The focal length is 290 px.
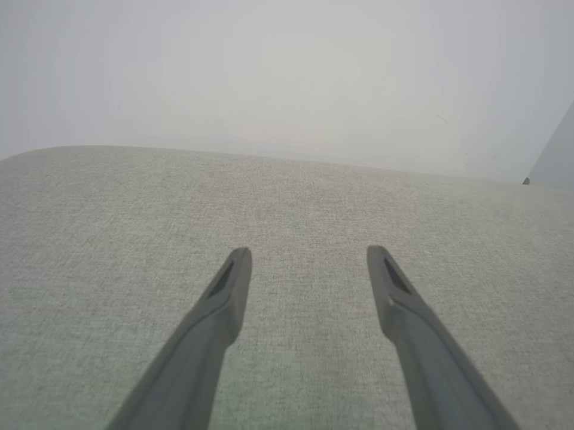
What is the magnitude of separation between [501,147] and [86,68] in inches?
31.66

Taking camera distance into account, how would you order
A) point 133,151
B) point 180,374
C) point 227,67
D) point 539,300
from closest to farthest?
point 180,374 → point 539,300 → point 133,151 → point 227,67

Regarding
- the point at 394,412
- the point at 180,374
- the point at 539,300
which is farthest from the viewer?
the point at 539,300

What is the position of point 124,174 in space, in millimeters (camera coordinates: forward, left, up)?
(320, 168, 43)

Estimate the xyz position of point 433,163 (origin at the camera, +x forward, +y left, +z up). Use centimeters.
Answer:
(60.1, -31.1, 11.0)

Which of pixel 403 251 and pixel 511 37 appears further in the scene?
pixel 511 37

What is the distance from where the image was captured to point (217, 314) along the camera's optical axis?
3.15 inches

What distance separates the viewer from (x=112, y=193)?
288mm

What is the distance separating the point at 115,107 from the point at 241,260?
0.591 m

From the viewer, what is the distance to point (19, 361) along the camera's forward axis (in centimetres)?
16.0

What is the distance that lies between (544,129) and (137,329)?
75.3 cm

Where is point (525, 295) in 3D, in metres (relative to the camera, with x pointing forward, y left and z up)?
(0.200, -0.173, -0.059)

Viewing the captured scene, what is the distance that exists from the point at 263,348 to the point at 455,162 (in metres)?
0.598

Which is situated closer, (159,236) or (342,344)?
(342,344)

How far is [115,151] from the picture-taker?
382 mm

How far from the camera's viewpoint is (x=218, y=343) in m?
0.078

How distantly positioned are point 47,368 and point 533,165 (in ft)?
2.675

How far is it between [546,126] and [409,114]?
0.961 feet

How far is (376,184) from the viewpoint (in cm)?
33.1

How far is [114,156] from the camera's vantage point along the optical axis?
1.189 ft

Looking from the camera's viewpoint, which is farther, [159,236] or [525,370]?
[159,236]

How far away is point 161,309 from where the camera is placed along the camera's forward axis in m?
0.187

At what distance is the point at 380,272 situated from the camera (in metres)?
0.090
